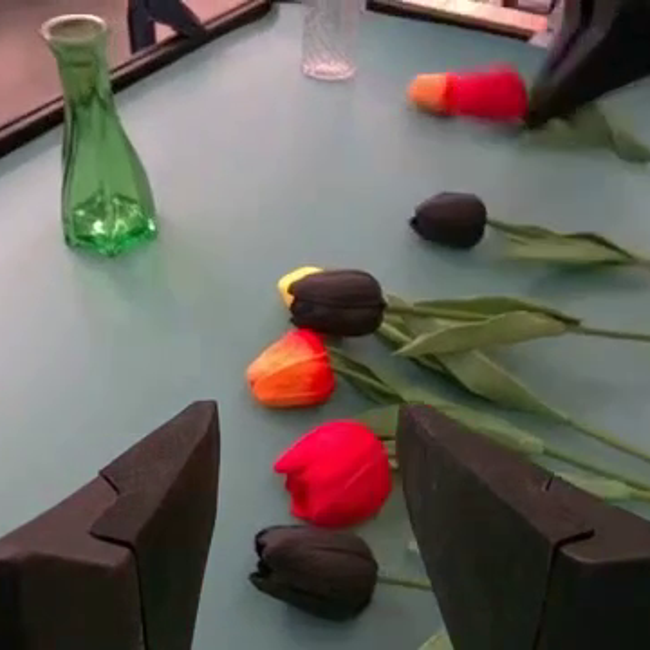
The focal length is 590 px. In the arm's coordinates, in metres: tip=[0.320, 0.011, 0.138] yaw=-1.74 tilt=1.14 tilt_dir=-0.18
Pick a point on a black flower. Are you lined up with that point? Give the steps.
Black flower: pixel (336, 297)
Where the gripper would land if lowered vertically: below the image
Gap right in the image ≈ 0.028 m
Gap up in the image ≈ 0.148 m
Image right, in the arm's axes = (cos(yaw), sin(yaw)) = (cos(-1.74), sin(-1.74)) = (-0.168, -0.986)
Image up, in the arm's axes = (-sin(yaw), cos(yaw)) = (0.986, -0.168)
Move = gap right × image right + gap up × image up = 0.028 × (-0.168, -0.986) + 0.148 × (0.986, -0.168) = (0.141, -0.052) m
Target = tip + move = (0.320, 0.011) + (0.141, -0.052) = (0.461, -0.041) m
Distance to move = √(0.141² + (-0.052)²) = 0.150 m
Lined up (within 0.02 m)? 0.150 ≥ 0.02, so no
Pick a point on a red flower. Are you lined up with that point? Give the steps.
Red flower: pixel (336, 466)
Where the gripper would land if lowered vertically: below the image
Gap right in the image ≈ 0.024 m
Gap up in the image ≈ 0.071 m
Image right, in the arm's axes = (cos(yaw), sin(yaw)) = (cos(-1.74), sin(-1.74)) = (-0.168, -0.986)
Image up, in the arm's axes = (-sin(yaw), cos(yaw)) = (0.986, -0.168)
Move = gap right × image right + gap up × image up = 0.024 × (-0.168, -0.986) + 0.071 × (0.986, -0.168) = (0.066, -0.036) m
Target = tip + move = (0.320, 0.011) + (0.066, -0.036) = (0.386, -0.025) m
Distance to move = √(0.066² + (-0.036)²) = 0.075 m
Lined up (within 0.02 m)? 0.075 ≥ 0.02, so no
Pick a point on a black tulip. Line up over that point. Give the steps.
Black tulip: pixel (316, 571)
Where the gripper would land if lowered vertically: below the image
Gap right in the image ≈ 0.013 m
Gap up in the image ≈ 0.025 m
Image right, in the arm's axes = (cos(yaw), sin(yaw)) = (cos(-1.74), sin(-1.74)) = (-0.168, -0.986)
Image up, in the arm's axes = (-sin(yaw), cos(yaw)) = (0.986, -0.168)
Move = gap right × image right + gap up × image up = 0.013 × (-0.168, -0.986) + 0.025 × (0.986, -0.168) = (0.022, -0.017) m
Target = tip + move = (0.320, 0.011) + (0.022, -0.017) = (0.342, -0.006) m
Distance to move = √(0.022² + (-0.017)²) = 0.028 m
Lined up already (within 0.02 m)? 0.028 ≥ 0.02, so no
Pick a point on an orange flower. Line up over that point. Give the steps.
Orange flower: pixel (287, 372)
Where the gripper would land if lowered vertically: below the image
Gap right in the image ≈ 0.005 m
Gap up in the image ≈ 0.120 m
Image right, in the arm's axes = (cos(yaw), sin(yaw)) = (cos(-1.74), sin(-1.74)) = (-0.168, -0.986)
Image up, in the arm's axes = (-sin(yaw), cos(yaw)) = (0.986, -0.168)
Move = gap right × image right + gap up × image up = 0.005 × (-0.168, -0.986) + 0.120 × (0.986, -0.168) = (0.117, -0.025) m
Target = tip + move = (0.320, 0.011) + (0.117, -0.025) = (0.437, -0.014) m
Distance to move = √(0.117² + (-0.025)²) = 0.120 m
Lined up already (within 0.02 m)? 0.120 ≥ 0.02, so no
